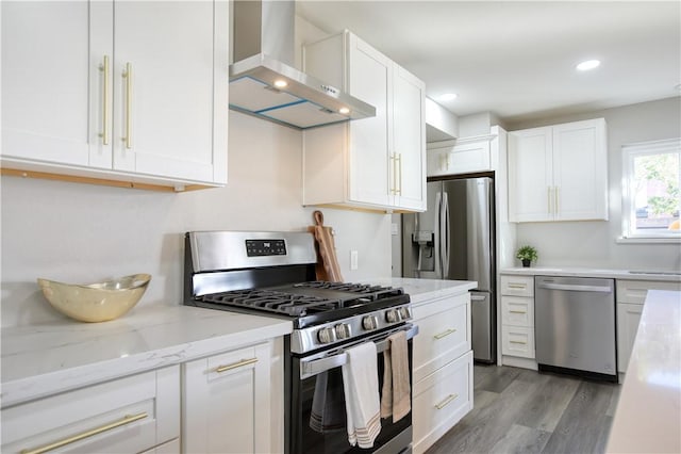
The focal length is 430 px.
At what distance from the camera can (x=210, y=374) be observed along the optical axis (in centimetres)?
119

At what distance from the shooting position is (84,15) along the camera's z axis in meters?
1.24

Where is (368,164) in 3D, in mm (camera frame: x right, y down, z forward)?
(161, -354, 2434)

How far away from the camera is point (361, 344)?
5.46 feet

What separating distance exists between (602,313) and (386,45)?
2.79m

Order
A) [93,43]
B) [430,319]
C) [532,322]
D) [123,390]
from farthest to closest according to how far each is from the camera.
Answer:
[532,322]
[430,319]
[93,43]
[123,390]

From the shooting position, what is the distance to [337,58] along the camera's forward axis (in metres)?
2.30

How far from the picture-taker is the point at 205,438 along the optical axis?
1179 millimetres

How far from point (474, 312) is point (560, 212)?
1273 millimetres

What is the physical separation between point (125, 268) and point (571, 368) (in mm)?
3670

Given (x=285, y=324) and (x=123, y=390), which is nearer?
(x=123, y=390)

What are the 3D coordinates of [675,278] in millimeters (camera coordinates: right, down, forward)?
(2610, 403, 3334)

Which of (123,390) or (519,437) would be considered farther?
(519,437)

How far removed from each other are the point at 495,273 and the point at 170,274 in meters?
3.22

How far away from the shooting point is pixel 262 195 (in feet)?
7.20

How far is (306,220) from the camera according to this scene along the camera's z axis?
8.11 ft

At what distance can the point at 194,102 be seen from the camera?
1536 millimetres

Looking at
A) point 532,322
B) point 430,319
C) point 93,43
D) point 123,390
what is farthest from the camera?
point 532,322

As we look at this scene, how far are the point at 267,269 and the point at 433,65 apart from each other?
2068 millimetres

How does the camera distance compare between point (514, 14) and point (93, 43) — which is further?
point (514, 14)

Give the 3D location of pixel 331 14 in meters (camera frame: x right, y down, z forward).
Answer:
(-0.05, -1.22, 2.46)

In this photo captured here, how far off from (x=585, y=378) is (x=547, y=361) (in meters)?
0.31

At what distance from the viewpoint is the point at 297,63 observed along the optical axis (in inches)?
95.7
